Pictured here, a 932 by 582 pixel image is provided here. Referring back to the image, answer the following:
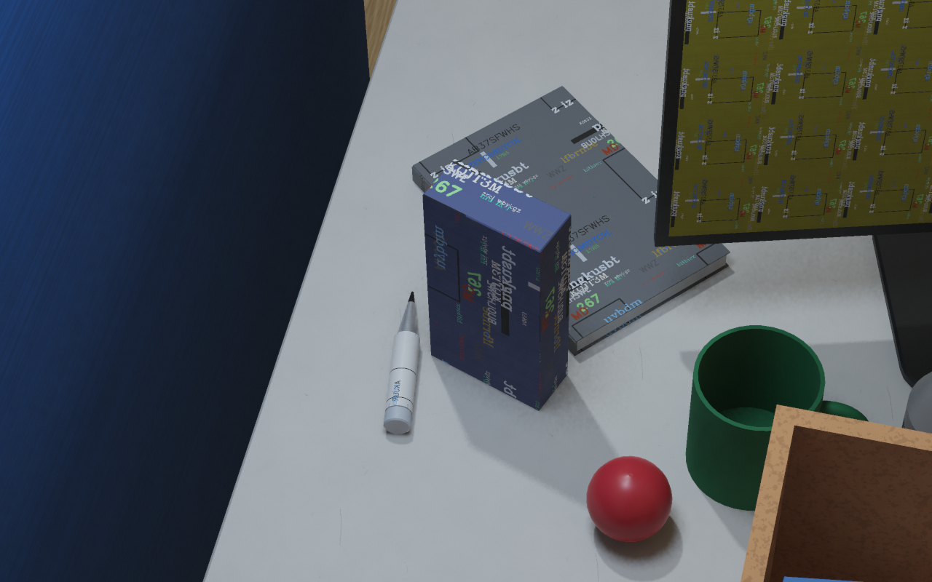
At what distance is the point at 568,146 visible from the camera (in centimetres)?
173.8

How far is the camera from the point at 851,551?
4.639ft

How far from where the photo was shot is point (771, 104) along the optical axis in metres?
1.48

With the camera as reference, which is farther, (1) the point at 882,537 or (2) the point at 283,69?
(2) the point at 283,69

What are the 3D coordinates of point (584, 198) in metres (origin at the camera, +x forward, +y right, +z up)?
(1.706, 0.087, 0.069)

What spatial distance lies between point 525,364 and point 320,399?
15.2cm

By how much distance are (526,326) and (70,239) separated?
0.31 meters

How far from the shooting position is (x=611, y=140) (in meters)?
1.74

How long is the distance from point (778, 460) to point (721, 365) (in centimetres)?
24.6

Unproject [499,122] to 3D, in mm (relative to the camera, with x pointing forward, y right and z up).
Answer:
(1755, 25, 128)

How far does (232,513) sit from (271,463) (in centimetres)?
4.7

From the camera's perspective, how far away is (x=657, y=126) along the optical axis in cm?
177.1

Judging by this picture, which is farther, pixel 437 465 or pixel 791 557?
pixel 437 465

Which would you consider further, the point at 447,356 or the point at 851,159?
the point at 447,356

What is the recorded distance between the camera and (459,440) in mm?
1593

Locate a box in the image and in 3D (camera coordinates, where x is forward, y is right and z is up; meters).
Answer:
(497, 283), at (1.523, 0.021, 0.005)

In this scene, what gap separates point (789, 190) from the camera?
1547 mm

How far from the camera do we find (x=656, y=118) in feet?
5.83

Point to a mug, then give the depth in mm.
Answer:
[748, 396], 1591 mm
